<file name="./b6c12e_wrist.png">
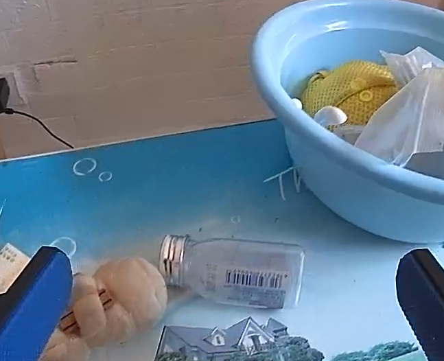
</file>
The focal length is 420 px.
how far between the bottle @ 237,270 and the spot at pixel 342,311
~7.2 cm
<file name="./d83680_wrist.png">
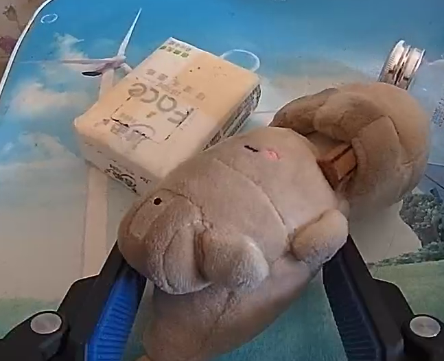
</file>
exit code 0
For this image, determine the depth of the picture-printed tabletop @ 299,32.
~22.1 cm
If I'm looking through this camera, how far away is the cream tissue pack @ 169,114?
~15.1 cm
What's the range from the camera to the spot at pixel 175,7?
~23.3 cm
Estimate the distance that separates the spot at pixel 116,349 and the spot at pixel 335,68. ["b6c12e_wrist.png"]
~28.9 cm
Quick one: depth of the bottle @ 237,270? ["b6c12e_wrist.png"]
~23.2 cm
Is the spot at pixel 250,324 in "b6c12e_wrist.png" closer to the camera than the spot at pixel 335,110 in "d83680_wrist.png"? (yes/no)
no
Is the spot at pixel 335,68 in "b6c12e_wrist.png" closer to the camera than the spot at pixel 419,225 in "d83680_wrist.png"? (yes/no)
no
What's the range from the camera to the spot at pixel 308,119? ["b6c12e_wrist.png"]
~21.8 cm
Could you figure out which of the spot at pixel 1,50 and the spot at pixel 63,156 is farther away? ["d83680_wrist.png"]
the spot at pixel 1,50
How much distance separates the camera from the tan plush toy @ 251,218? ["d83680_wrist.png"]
~9.4 cm
